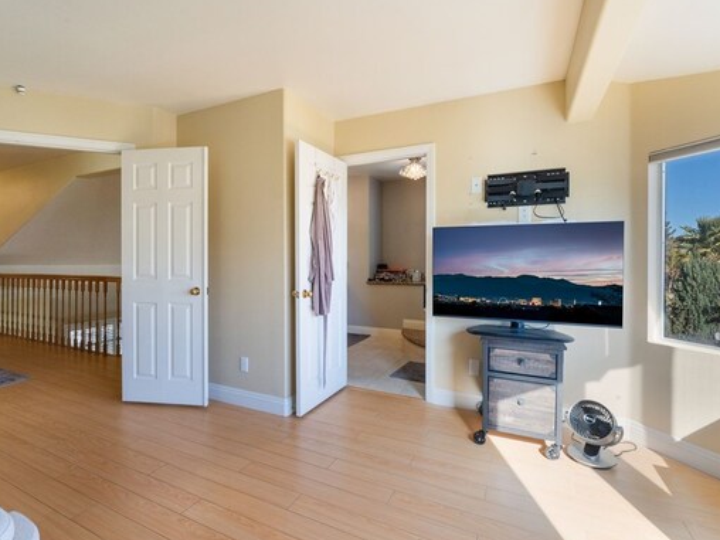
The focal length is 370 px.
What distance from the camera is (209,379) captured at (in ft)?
10.3

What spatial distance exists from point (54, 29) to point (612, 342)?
3.96 metres

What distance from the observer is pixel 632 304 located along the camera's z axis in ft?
8.57

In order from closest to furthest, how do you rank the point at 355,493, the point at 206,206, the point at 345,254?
1. the point at 355,493
2. the point at 206,206
3. the point at 345,254

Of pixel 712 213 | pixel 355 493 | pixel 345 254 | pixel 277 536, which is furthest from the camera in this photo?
pixel 345 254

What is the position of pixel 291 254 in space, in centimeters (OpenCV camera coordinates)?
(-55, -13, 291)

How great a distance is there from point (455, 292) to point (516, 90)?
1584 mm

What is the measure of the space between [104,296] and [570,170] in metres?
5.52

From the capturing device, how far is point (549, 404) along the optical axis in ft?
8.05

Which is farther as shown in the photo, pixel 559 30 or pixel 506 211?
pixel 506 211

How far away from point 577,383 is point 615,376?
24cm

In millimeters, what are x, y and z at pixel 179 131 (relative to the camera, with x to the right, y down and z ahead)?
(-1661, -1274, 3275)

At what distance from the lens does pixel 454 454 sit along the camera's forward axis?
2378mm

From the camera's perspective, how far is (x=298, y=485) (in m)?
2.01

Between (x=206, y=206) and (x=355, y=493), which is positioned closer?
(x=355, y=493)

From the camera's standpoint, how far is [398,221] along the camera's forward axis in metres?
6.33

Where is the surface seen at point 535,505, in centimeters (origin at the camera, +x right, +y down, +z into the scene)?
(86, 116, 192)

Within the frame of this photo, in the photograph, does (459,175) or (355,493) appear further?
(459,175)

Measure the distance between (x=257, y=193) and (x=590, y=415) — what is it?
108 inches

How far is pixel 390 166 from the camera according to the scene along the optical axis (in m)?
5.29

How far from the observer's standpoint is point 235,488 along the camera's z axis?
1.97 m

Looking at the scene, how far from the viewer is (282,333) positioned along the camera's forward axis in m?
2.87

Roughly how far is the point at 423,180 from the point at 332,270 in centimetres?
339
